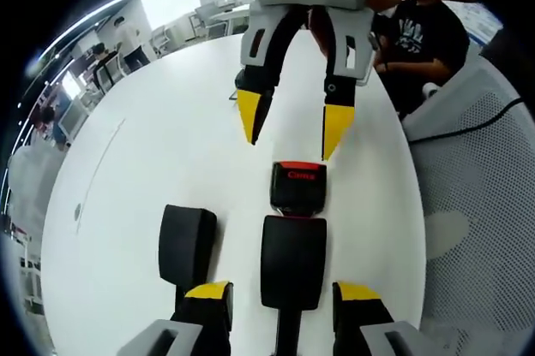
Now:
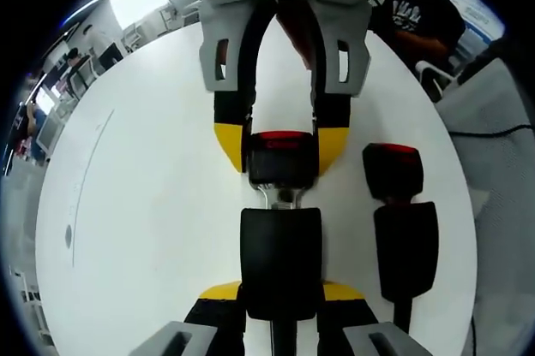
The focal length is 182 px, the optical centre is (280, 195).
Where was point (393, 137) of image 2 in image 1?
hidden
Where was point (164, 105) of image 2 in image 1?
[158, 120]
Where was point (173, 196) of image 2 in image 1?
[148, 189]
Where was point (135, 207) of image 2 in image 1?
[125, 193]
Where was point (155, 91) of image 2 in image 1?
[156, 107]
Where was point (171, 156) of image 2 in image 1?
[153, 160]
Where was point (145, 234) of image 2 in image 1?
[126, 212]
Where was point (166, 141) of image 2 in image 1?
[153, 149]
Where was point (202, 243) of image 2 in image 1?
[156, 223]
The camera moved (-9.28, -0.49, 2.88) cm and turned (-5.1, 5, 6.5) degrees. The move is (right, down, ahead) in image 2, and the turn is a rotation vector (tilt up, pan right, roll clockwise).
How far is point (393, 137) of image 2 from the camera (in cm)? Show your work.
In image 1: hidden, so can't triangulate
Estimated depth ~ 16.1 cm
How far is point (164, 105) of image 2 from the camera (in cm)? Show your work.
In image 1: (158, 120)
Lens distortion: too large to triangulate
Estimated depth ~ 18.9 cm
